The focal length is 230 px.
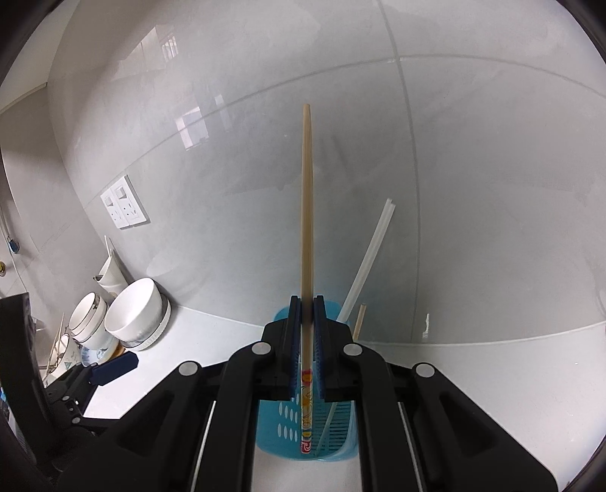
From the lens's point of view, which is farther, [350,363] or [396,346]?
[396,346]

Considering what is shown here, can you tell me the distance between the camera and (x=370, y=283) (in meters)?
0.245

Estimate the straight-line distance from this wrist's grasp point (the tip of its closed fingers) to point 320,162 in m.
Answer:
0.118

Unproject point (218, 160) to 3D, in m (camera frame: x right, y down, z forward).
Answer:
(-0.090, -0.087, 0.211)

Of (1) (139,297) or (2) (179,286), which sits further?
(1) (139,297)

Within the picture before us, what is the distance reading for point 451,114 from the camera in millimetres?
121

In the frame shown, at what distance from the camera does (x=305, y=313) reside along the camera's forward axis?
0.398 ft

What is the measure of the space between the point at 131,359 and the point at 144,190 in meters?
0.243

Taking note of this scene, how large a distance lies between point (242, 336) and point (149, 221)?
0.869 feet

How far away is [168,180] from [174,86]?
0.124 metres

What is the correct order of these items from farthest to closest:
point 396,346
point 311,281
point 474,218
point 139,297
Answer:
point 139,297 > point 396,346 > point 474,218 > point 311,281

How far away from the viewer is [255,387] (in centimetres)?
6.5

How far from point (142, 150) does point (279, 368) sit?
314 mm

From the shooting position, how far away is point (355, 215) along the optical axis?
0.660 feet

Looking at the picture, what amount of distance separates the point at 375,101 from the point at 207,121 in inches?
6.02

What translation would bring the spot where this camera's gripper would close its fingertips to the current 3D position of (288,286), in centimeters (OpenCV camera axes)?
(-2.7, 1.5, 16.8)

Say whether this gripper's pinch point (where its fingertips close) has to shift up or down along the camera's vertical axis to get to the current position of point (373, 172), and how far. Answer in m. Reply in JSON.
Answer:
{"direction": "up", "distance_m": 0.095}

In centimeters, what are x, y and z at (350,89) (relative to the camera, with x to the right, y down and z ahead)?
(3.0, -11.2, 13.6)

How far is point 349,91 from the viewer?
13.7 centimetres

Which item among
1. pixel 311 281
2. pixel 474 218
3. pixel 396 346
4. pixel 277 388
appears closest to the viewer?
pixel 277 388

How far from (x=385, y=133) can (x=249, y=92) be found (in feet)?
0.376

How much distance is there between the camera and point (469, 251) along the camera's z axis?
0.180m

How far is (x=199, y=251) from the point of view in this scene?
320 mm

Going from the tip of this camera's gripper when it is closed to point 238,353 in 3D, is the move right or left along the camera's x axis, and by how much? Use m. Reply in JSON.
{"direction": "left", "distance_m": 0.026}

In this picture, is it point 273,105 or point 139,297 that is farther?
point 139,297

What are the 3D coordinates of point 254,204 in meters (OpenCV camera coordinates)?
(-0.055, -0.043, 0.232)

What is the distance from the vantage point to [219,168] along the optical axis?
216mm
